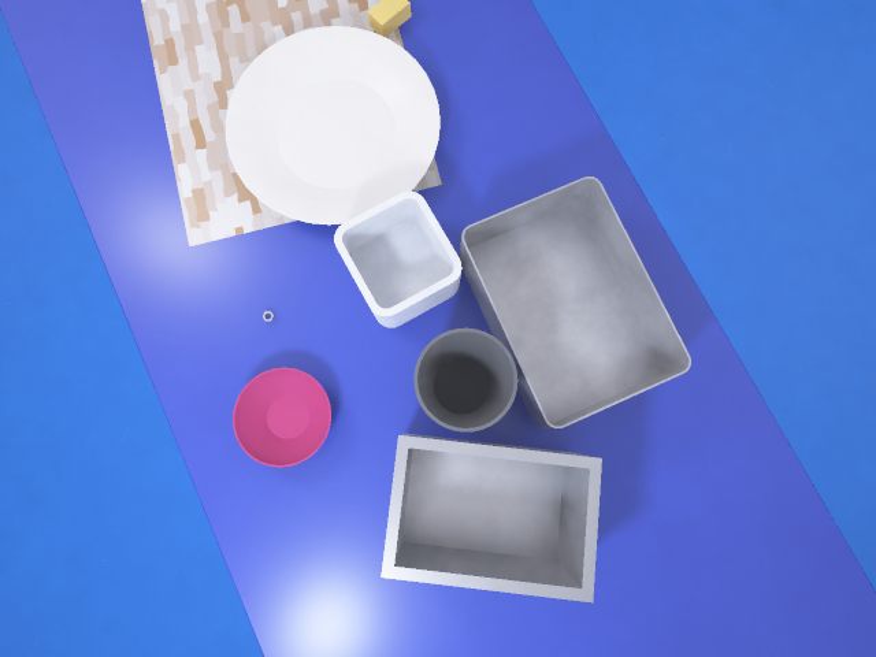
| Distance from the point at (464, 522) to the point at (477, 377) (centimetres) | 13.4 cm |
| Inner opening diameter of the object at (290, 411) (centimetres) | 8.7 cm |
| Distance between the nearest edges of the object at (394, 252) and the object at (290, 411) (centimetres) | 8.0 cm |
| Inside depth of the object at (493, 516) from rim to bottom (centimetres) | 9.1 cm |
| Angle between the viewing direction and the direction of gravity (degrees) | 10° |
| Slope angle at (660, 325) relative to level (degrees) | 90° |
